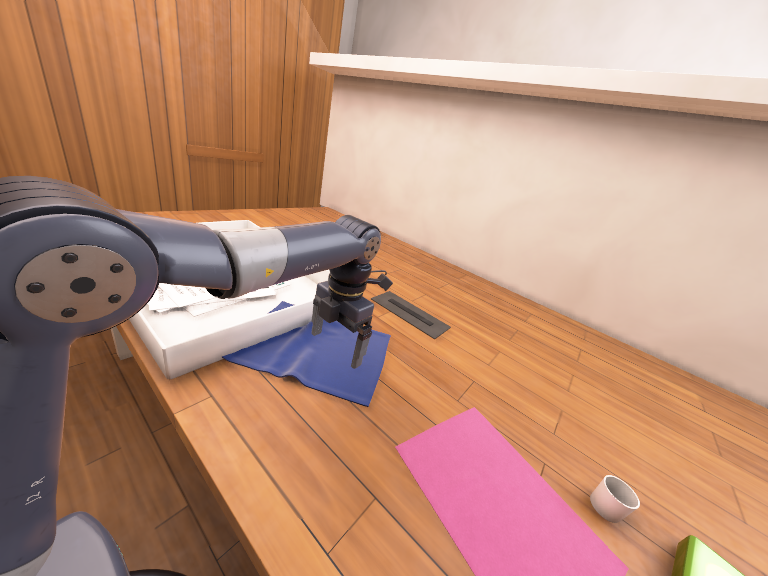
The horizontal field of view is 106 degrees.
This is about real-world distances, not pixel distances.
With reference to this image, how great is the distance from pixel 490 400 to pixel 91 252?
833mm

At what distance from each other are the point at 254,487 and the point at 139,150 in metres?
1.951

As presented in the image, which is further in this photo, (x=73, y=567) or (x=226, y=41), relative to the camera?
(x=226, y=41)

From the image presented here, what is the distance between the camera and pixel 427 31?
240.8 cm

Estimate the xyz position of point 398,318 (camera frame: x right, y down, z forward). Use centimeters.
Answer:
(5.3, 11.1, 105.1)

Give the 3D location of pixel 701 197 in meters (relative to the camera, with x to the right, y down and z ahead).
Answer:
(1.135, -0.323, 1.036)

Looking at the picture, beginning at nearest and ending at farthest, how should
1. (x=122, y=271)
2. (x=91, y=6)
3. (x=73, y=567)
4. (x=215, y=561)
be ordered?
(x=122, y=271) → (x=73, y=567) → (x=215, y=561) → (x=91, y=6)

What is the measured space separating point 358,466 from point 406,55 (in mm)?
3142

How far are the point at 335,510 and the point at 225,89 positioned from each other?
2.252 metres

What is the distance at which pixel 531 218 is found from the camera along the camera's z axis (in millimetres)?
1392

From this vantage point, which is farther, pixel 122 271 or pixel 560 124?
pixel 560 124

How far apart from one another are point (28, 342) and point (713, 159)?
5.436ft

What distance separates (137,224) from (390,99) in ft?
6.062

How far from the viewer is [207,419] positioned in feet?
1.874

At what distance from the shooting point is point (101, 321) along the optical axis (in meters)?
0.209

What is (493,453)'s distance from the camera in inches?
25.27

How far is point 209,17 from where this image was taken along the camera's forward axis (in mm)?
1593

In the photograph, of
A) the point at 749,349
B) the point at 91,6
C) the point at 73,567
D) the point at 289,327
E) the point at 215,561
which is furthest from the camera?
the point at 91,6

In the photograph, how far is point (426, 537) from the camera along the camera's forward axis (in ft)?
1.563

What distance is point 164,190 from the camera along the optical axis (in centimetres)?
178.5

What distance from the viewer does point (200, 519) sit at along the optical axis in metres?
1.015

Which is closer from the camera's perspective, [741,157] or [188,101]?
[741,157]

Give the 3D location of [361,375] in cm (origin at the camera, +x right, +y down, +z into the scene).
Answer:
(-5.9, 22.9, 75.9)
